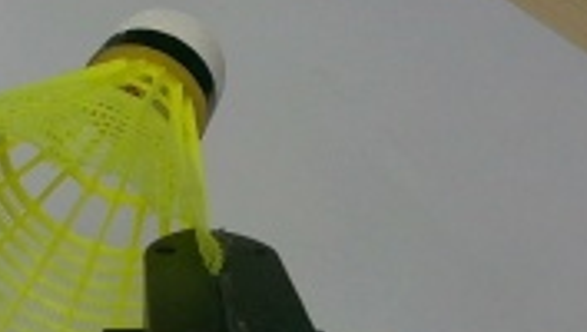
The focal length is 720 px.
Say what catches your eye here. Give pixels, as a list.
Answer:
- mesh skirt [8,250]

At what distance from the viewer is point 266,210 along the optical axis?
273 mm

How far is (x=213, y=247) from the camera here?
10.9 centimetres

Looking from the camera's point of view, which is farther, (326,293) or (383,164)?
(383,164)

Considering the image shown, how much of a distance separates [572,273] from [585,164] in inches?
2.52

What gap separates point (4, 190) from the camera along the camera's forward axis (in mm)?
155

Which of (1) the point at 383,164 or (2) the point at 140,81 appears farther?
(1) the point at 383,164

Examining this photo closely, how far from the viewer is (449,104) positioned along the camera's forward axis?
34.4 centimetres

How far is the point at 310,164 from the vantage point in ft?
0.97

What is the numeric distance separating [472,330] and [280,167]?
0.301ft

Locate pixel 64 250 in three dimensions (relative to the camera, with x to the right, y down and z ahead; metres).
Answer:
(-0.053, 0.019, 0.160)

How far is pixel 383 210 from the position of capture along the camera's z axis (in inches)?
11.41

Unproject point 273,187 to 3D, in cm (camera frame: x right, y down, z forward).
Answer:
(-0.8, 0.8, 28.2)

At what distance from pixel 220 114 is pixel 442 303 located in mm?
113

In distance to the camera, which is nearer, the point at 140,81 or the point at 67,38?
the point at 140,81

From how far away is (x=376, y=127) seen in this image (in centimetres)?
32.1

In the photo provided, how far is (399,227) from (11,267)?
16.9 cm

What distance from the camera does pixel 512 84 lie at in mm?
366
